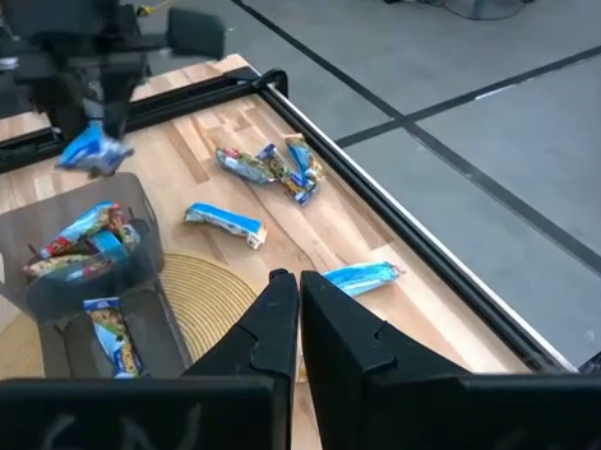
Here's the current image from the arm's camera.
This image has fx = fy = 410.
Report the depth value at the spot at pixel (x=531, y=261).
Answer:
163.3 centimeters
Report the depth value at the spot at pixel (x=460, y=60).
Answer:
271.1 centimeters
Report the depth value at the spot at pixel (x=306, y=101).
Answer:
238.0 centimeters
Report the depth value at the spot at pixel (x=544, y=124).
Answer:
224.9 centimeters
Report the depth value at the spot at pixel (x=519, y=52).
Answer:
276.5 centimeters
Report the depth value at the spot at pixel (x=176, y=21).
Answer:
26.2 centimeters
